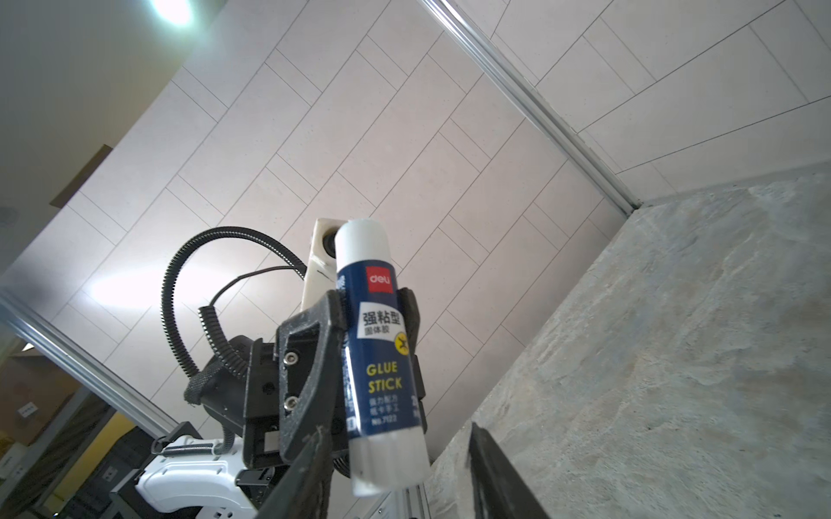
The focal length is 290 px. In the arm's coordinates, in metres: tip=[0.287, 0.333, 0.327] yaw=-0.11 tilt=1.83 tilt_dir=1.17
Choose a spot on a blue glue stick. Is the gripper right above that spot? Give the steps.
Blue glue stick: pixel (378, 350)
Going straight down, the gripper lands at: (397, 446)
Error right in the picture ~ 0.016 m, ignoring height (the point only appears left of the landing spot because of the viewpoint)
Error up in the picture ~ 0.008 m
Picture right, in the arm's axes = (cos(yaw), sin(yaw)) = (cos(-0.11), sin(-0.11)) = (0.994, -0.110)
Picture up, in the arm's axes = (-sin(yaw), cos(yaw)) = (0.110, 0.994)
Move = error right * picture right + error up * picture up = 0.016 * (0.994, -0.110) + 0.008 * (0.110, 0.994) = (0.017, 0.006) m
New position = tip + move = (0.287, 0.333) + (0.017, 0.006) = (0.304, 0.339) m
Distance to move = sqrt(0.017**2 + 0.006**2) = 0.018 m
Lined up (within 0.02 m)? 0.018 < 0.02, so yes
